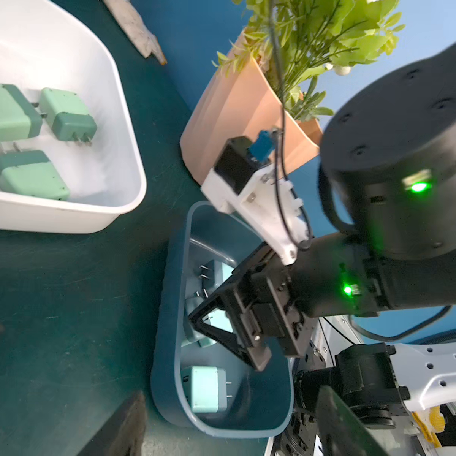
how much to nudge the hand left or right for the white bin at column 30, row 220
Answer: Estimate: 15.8 cm to the left.
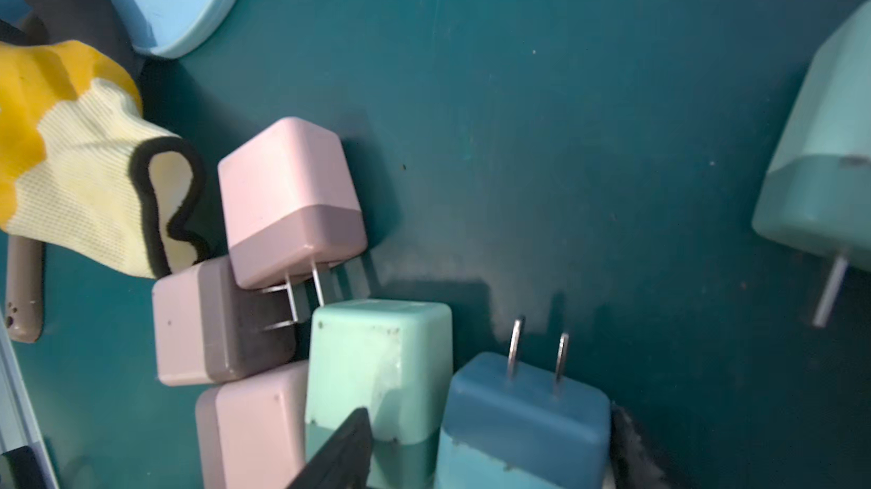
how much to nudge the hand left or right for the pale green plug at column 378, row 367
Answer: Estimate: 3.4 cm to the left.
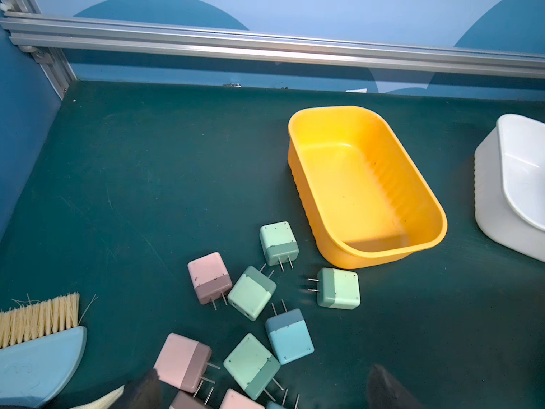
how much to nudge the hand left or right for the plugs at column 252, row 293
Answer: Estimate: 1.3 cm to the left.
